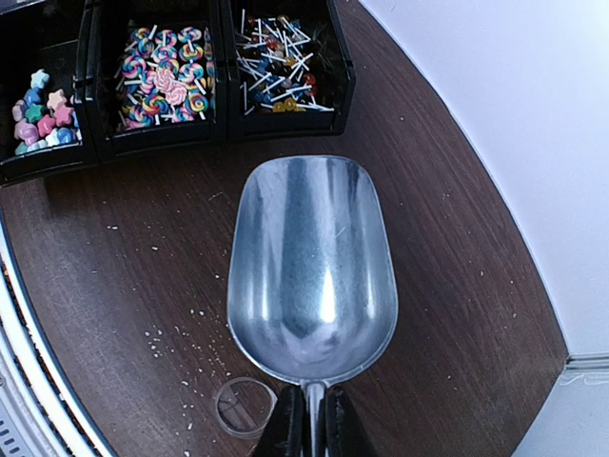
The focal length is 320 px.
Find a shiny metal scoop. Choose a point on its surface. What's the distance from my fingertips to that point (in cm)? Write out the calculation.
Where the fingertips would meet: at (314, 399), depth ≈ 9.2 cm
Shiny metal scoop: at (314, 294), depth ≈ 12.1 cm
Forward = object depth - fingertip depth = 12.1 - 9.2 = 2.9 cm
Right of the fingertips ≈ 0.0 cm
Down from the fingertips ≈ -2.9 cm
Distance = √(forward² + right² + down²) = √(2.9² + 0.0² + (-2.9)²) = 4.1 cm
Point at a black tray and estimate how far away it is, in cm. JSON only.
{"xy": [316, 13], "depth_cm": 31.2}
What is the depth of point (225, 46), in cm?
24.5
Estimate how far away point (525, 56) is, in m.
0.399
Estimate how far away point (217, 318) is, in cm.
31.4
